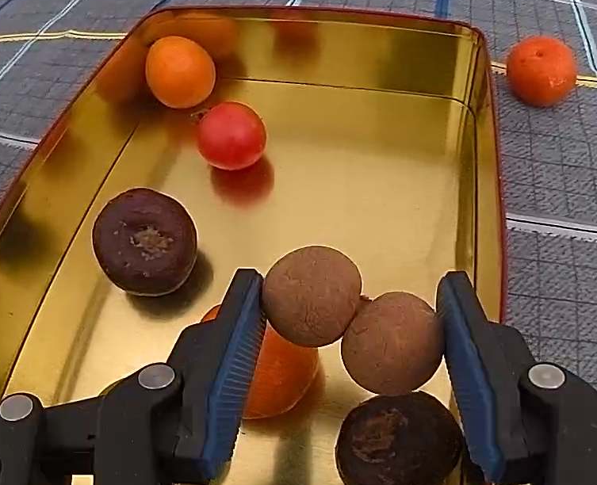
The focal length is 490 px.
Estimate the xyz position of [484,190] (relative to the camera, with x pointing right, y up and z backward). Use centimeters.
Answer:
(6.9, 1.8, -17.2)

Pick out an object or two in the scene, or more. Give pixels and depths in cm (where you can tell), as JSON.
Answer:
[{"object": "dark fruit", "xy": [395, 449], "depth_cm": 12.8}, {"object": "whole gold tray", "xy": [482, 128]}]

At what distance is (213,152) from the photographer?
20.9cm

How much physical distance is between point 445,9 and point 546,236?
0.189 meters

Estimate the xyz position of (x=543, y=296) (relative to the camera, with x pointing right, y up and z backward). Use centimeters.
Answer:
(9.5, -2.4, -17.5)

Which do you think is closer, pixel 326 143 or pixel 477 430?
pixel 477 430

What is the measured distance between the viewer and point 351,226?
204 millimetres

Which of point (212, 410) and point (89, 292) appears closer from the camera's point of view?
point (212, 410)

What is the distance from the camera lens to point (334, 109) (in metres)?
0.243

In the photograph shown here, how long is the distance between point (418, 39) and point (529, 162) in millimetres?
81

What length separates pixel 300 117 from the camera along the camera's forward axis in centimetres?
24.2

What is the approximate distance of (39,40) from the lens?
0.327 m

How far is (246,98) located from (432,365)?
0.634 ft

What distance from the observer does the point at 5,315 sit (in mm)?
171

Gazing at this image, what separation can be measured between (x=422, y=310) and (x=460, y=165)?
0.133m

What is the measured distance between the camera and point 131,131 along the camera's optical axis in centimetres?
24.4

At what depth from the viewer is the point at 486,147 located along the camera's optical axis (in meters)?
0.170

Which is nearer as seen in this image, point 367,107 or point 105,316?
point 105,316
